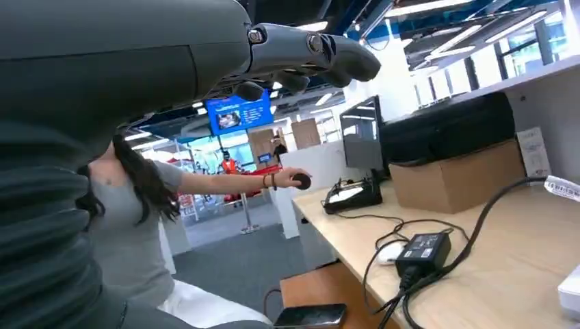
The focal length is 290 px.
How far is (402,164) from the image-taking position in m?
0.79

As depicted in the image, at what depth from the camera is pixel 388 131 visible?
806 mm

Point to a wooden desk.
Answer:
(492,275)
